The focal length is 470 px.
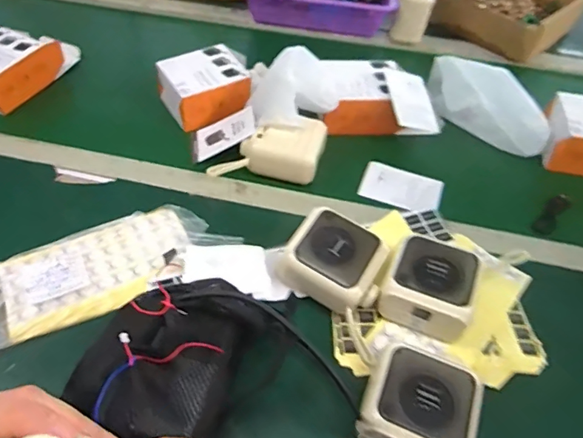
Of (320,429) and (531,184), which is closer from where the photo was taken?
(320,429)

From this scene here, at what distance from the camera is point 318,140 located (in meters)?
0.637

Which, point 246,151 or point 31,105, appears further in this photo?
point 31,105

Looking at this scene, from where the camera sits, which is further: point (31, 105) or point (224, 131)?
point (31, 105)

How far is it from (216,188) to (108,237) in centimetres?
15.2

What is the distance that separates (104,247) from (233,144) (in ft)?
0.740

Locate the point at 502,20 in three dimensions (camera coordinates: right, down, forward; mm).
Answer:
(348, -332, 848)

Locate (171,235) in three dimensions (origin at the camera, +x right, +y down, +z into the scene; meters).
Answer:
(-0.143, 0.020, 0.547)

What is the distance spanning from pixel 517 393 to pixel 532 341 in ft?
0.200

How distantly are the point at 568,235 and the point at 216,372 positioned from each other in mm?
499

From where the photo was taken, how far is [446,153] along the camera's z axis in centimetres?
69.7

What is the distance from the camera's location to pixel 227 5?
0.956 meters

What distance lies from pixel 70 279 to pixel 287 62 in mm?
399

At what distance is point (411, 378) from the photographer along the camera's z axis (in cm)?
41.7

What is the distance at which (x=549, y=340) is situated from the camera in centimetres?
52.3

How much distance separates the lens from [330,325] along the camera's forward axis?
503mm

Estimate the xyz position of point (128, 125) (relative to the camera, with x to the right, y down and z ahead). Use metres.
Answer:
(-0.355, -0.203, 1.003)

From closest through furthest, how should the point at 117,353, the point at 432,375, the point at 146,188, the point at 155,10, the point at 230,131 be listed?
the point at 117,353
the point at 432,375
the point at 146,188
the point at 230,131
the point at 155,10

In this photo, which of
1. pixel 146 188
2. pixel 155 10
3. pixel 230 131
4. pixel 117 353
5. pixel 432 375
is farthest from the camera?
pixel 155 10

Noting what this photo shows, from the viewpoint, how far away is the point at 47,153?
64.0 cm

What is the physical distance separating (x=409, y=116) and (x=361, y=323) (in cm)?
30.1

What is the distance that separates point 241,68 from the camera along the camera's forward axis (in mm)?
701

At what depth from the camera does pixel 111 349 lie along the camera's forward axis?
14.42 inches
